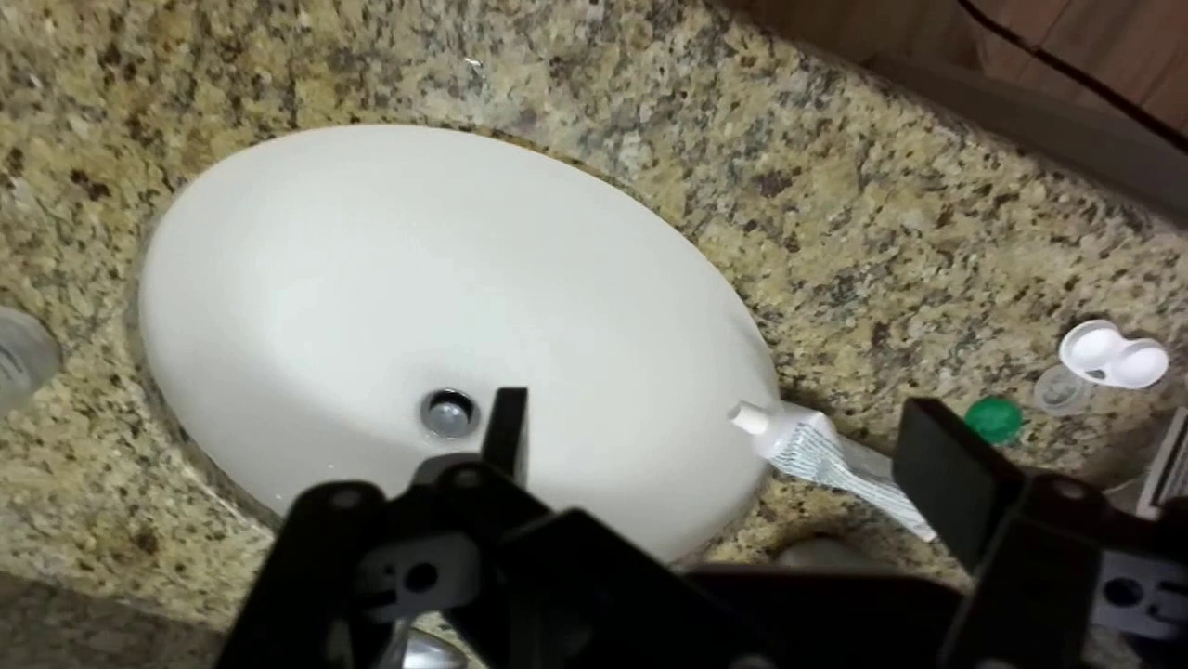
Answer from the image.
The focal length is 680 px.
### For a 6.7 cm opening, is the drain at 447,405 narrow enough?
yes

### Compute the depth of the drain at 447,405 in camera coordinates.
approx. 45.2 cm

